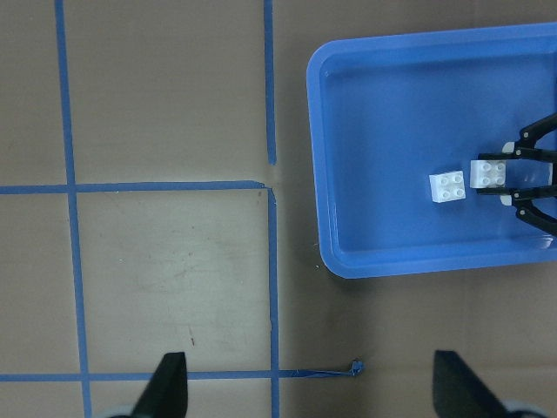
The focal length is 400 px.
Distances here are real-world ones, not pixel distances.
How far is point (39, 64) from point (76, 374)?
38.1 cm

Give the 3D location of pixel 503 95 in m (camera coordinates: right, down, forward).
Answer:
(0.260, -0.133, 0.471)

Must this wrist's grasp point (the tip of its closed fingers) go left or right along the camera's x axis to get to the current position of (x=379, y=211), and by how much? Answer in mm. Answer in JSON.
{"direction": "right", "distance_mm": 105}

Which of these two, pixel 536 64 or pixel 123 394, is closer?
pixel 536 64

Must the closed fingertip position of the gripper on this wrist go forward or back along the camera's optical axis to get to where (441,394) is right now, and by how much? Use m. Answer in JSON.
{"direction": "back", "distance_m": 0.022}

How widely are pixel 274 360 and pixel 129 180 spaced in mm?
285

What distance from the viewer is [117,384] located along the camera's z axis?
1.673 feet

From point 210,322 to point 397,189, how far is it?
0.282 m

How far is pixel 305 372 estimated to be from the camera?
0.508 meters

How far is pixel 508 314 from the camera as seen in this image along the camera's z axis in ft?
1.644

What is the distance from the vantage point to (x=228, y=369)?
1.666ft

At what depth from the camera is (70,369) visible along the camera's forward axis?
50.8cm

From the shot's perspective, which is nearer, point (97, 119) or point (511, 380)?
point (97, 119)

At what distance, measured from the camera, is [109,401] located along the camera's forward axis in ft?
1.681

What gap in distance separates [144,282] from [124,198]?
0.349 ft

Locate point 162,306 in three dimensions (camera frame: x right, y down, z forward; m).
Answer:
(-0.149, 0.121, 0.499)

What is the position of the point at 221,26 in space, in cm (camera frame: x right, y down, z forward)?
(-7.0, -21.0, 46.4)

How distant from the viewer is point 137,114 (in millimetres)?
475

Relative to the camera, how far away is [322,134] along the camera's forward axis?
0.445 meters

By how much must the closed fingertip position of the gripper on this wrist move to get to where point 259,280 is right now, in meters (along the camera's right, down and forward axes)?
(-0.040, 0.031, 0.335)

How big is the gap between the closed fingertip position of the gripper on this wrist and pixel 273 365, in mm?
374

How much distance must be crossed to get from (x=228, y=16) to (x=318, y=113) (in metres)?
0.156

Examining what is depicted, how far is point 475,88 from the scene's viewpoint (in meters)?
0.471

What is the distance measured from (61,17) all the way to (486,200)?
0.545m

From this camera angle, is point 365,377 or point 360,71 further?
point 365,377
